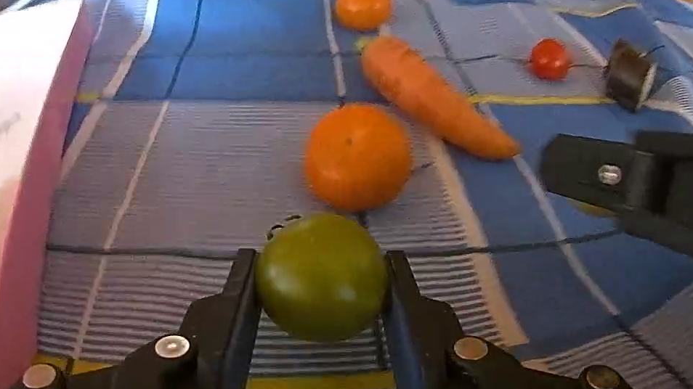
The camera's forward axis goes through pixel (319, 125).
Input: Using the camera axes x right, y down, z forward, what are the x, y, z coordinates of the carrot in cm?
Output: [4.0, -3.8, 22.5]
